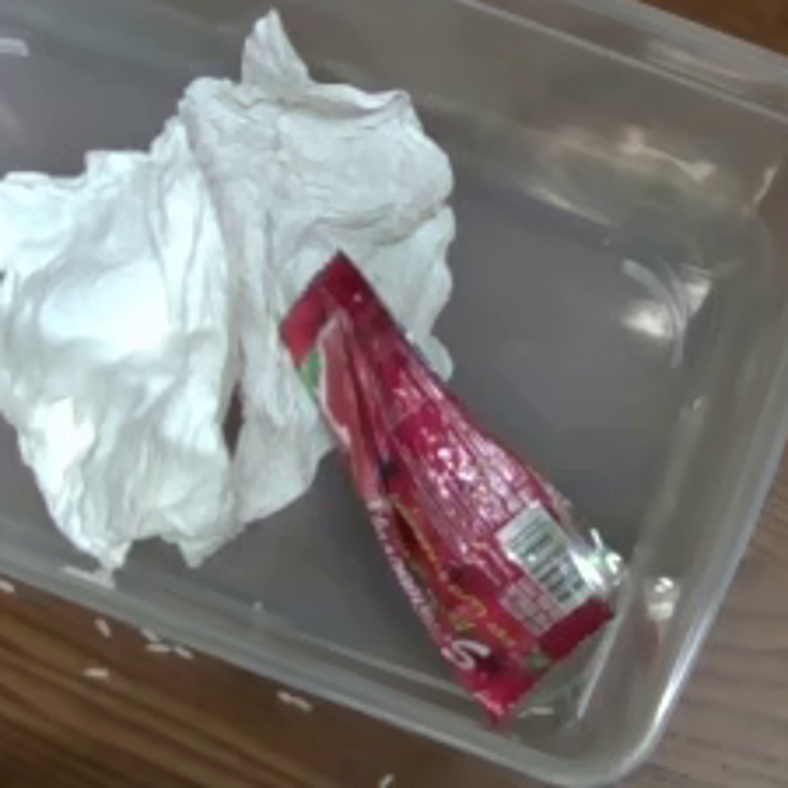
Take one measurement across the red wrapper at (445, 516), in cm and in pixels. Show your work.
True span ~ 12.9 cm
Edge pixels: (281, 331), (567, 653)
Span in pixels = sqrt((567 - 281)**2 + (653 - 331)**2) = 431 px
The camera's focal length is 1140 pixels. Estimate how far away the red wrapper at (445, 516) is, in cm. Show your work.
Depth = focal length * true span / span in pixels = 1140 * 12.9 / 431 = 34.1 cm
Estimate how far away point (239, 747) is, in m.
0.356
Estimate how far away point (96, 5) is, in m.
0.386
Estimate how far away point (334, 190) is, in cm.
34.9
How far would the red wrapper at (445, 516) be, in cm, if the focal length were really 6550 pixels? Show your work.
Depth = focal length * true span / span in pixels = 6550 * 12.9 / 431 = 196.0 cm
